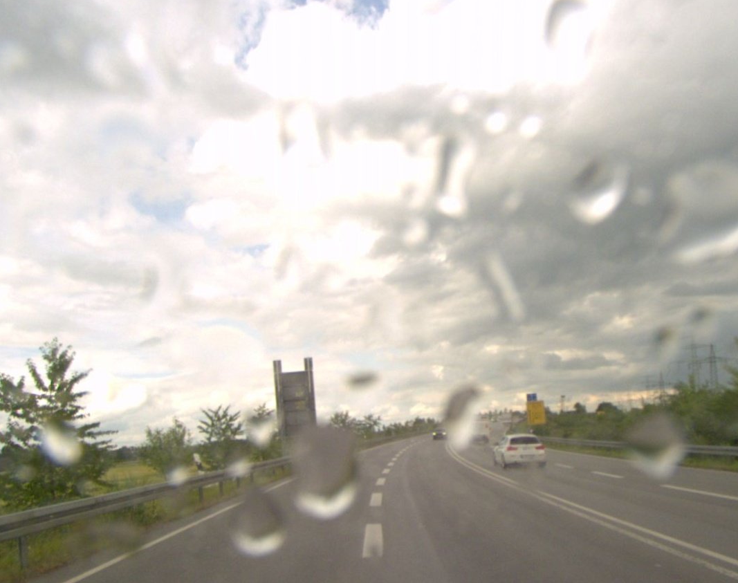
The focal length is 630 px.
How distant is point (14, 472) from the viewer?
63.7 ft

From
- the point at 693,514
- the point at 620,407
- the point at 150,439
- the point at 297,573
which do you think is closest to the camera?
the point at 297,573

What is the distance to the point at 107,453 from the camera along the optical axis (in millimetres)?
20195

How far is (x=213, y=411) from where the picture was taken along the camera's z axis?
130 feet

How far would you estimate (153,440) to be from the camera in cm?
3013

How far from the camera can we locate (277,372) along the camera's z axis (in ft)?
149

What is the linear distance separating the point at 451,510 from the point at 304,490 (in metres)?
7.30

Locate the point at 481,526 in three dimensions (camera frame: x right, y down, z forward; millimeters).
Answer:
(1983, 4076, 10389)

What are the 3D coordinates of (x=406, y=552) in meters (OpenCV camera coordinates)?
(0.52, 3.59, 8.20)

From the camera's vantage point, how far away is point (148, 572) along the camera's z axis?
7637 millimetres

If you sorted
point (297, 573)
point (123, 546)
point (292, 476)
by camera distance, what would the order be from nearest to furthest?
point (297, 573) < point (123, 546) < point (292, 476)

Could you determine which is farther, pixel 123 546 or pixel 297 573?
pixel 123 546

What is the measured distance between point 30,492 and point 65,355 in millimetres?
4441

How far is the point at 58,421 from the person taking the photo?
21.1 metres

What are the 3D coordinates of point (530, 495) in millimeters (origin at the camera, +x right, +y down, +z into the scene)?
(4133, 5109, 15178)

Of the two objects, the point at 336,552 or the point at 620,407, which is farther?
the point at 620,407

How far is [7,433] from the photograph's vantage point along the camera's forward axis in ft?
65.0

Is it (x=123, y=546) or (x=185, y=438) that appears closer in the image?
(x=123, y=546)

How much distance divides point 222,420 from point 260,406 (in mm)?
10515

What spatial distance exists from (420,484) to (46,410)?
11718 mm

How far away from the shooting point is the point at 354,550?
859 centimetres

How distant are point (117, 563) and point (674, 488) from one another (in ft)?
45.0

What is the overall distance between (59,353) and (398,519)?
13.9 metres
